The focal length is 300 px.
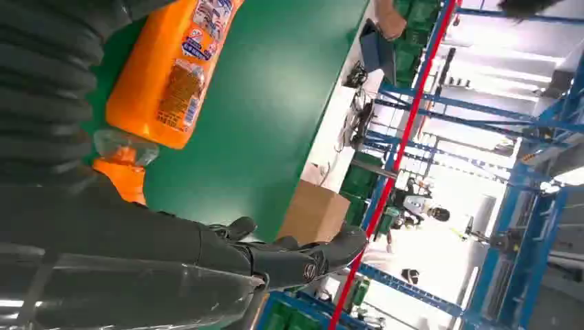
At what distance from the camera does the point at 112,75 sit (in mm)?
283
